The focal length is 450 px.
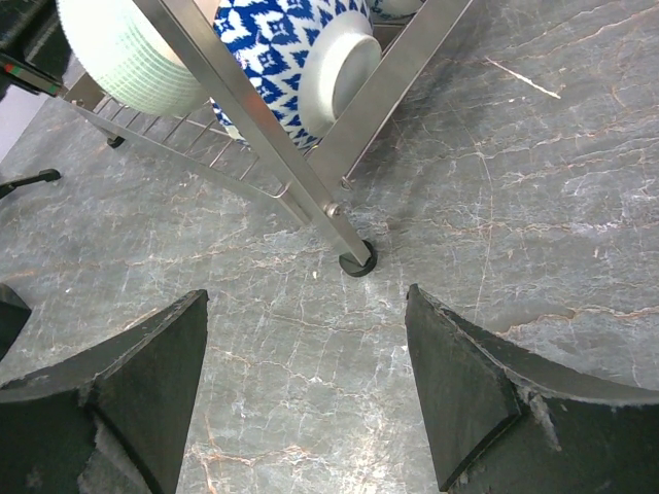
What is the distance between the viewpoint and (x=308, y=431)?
0.797ft

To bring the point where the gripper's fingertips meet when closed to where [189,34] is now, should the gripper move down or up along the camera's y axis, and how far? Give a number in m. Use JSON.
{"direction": "up", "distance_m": 0.088}

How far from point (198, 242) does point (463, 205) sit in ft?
0.688

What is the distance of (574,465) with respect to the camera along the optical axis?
5.9 cm

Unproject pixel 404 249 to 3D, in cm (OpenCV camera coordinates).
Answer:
(4.5, 0.2, 27.3)

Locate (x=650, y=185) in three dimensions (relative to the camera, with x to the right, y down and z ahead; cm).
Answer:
(16.1, -3.1, 22.9)

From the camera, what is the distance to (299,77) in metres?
0.223

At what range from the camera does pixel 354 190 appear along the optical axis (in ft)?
1.026

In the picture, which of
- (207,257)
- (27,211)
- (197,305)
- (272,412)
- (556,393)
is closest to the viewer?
(556,393)

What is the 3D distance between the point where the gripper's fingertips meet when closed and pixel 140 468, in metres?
0.074

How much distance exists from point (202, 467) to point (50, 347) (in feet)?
0.702

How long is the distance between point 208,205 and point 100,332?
5.48 inches

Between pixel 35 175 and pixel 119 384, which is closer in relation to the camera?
pixel 119 384

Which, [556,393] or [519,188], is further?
[519,188]

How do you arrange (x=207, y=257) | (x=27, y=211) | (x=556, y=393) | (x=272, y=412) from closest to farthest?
(x=556, y=393)
(x=272, y=412)
(x=207, y=257)
(x=27, y=211)

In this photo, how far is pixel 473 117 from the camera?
0.299 m

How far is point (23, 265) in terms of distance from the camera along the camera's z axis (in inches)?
18.68

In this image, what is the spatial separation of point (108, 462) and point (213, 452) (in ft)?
0.684

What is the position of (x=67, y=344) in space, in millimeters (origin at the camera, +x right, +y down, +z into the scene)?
(-226, 84, 372)

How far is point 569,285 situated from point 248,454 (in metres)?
0.194

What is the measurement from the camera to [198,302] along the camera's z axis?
132mm

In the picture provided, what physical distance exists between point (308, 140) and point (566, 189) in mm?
145

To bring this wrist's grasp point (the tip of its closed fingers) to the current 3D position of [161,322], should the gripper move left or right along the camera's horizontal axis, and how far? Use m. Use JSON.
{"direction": "left", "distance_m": 0.033}

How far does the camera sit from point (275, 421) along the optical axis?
0.254 m

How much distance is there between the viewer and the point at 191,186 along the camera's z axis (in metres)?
0.404

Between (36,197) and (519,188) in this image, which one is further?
(36,197)

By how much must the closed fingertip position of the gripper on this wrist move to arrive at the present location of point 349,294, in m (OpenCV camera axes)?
(0.020, 0.012, 0.125)
